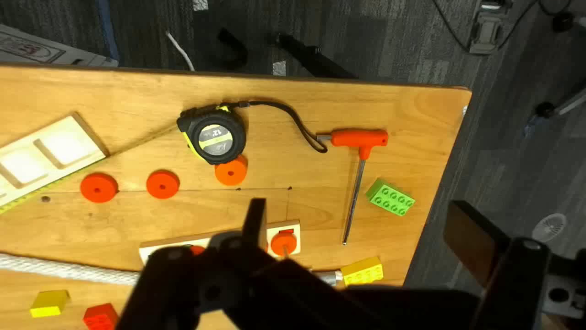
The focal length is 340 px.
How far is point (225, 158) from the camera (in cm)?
37.5
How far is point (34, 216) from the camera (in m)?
0.40
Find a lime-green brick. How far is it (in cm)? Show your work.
Position in the image: (391, 198)
Edge pixels: (383, 209), (396, 187)
Size in pixels = √((396 - 383)² + (209 - 187)²) = 26 px
Physical size ≈ 3.7 cm
Depth = focal length · physical size / size in pixels = 340 · 3.7 / 26 = 48.4 cm
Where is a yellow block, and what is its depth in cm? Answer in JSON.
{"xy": [49, 302], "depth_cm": 44.2}
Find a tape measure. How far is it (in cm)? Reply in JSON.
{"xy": [215, 138], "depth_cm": 36.2}
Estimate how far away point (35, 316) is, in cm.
43.7
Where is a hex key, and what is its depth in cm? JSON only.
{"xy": [359, 138], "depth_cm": 42.3}
